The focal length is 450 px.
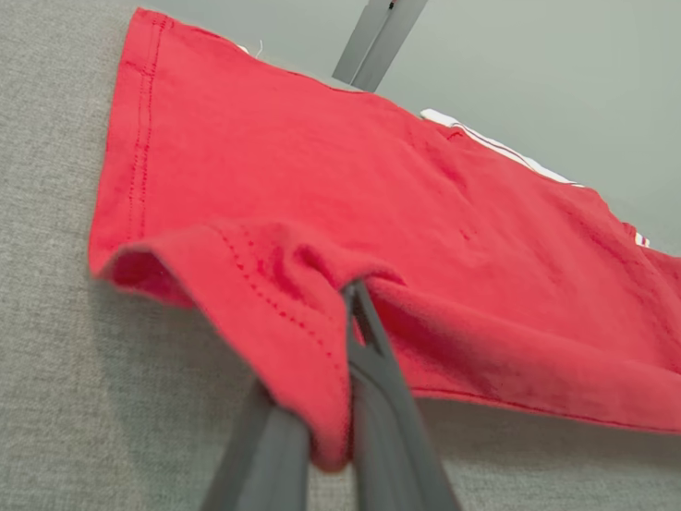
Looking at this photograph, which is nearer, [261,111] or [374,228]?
[374,228]

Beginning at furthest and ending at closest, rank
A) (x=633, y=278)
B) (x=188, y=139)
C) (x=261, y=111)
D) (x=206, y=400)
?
(x=633, y=278) → (x=261, y=111) → (x=188, y=139) → (x=206, y=400)

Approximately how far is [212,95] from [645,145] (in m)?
0.90

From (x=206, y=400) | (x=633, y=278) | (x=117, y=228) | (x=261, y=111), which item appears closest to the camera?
(x=206, y=400)

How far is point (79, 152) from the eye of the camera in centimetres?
17.8

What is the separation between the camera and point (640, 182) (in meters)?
0.94

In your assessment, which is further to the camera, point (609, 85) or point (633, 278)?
point (609, 85)

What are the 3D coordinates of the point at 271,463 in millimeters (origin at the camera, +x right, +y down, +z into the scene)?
(-9, 28, 60)

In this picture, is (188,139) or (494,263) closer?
(188,139)

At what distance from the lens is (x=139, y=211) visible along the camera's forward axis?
6.69 inches

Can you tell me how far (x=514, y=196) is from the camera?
34.8 cm

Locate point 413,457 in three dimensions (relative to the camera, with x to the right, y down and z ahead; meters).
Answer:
(0.010, 0.028, 0.063)

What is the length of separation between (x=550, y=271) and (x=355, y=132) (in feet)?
0.51

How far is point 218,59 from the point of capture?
28.8cm

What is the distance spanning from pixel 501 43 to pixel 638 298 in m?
0.51

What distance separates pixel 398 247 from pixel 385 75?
1.805 ft

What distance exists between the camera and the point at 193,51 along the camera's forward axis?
28.0 cm

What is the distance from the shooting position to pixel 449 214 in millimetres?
286

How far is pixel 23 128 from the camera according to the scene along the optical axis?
0.17m

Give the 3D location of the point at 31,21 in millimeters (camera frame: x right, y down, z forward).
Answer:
(-165, -126, 228)

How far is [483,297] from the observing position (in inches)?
9.57

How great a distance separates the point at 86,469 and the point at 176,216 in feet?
0.32

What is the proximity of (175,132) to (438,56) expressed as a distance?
589mm
